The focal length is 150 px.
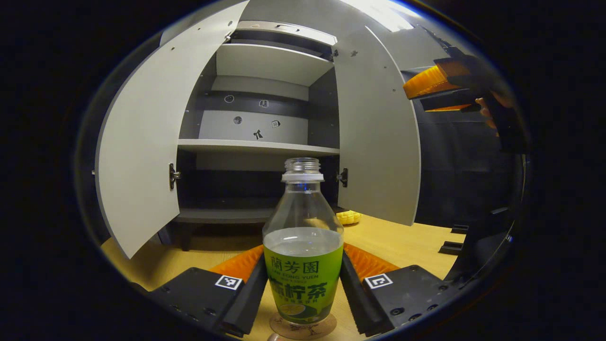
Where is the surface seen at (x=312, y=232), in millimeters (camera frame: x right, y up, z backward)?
(6, -42, -87)

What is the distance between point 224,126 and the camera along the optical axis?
1.821 ft

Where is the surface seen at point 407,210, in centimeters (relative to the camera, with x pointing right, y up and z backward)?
(22.9, -9.4, -26.1)

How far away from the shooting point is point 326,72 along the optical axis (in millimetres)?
551

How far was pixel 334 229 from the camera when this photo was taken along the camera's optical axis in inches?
3.68

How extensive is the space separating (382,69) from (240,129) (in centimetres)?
58.1

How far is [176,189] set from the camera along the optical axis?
0.972 feet

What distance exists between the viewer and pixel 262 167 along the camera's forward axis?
23.86 inches

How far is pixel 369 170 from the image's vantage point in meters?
0.365

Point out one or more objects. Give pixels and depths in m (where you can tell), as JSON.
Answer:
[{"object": "uncapped bottle", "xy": [303, 246], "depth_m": 0.082}, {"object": "round coaster", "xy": [303, 327]}, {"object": "wooden tabletop", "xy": [403, 241], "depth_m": 0.398}]

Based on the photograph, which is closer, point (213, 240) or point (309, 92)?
point (213, 240)

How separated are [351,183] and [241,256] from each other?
0.381 m

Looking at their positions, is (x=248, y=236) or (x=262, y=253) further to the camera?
(x=248, y=236)

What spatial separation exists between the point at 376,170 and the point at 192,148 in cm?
50.2

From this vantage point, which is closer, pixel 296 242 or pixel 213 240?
pixel 296 242

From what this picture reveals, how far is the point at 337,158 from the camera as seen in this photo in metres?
0.492

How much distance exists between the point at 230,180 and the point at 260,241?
0.292 m

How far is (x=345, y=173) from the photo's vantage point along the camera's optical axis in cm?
44.5
